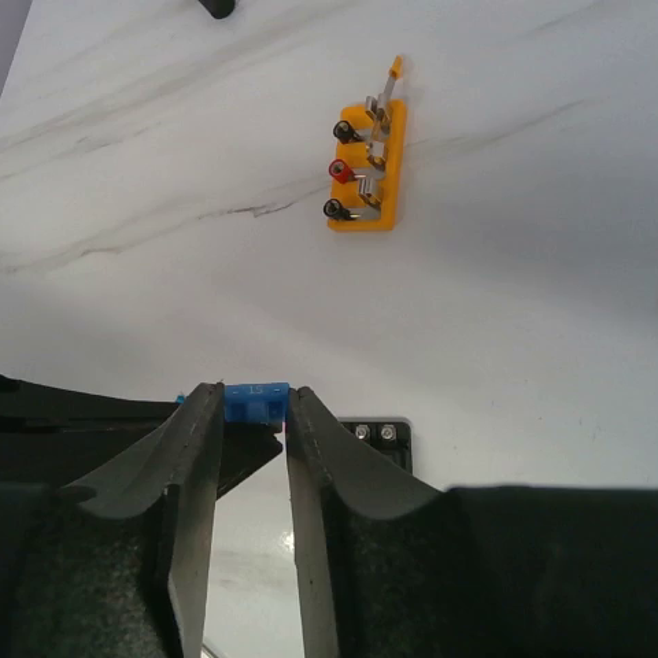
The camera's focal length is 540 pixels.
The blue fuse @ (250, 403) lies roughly 0.1 inches from the fingertips.
